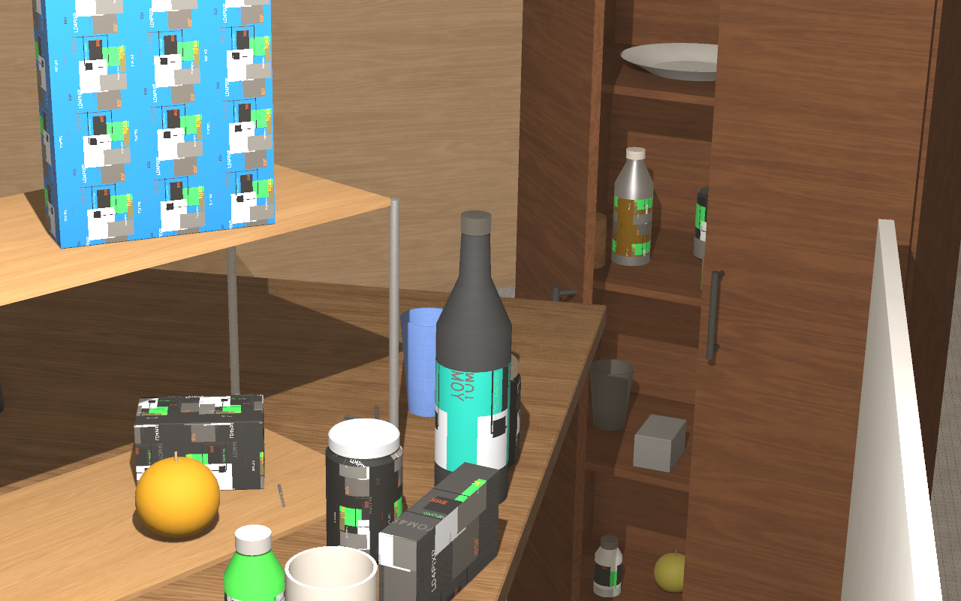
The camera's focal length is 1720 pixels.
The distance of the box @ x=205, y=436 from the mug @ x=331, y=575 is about 0.30 metres.
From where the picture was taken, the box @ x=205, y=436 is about 1.75 metres away.
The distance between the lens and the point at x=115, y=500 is 1.74 metres.
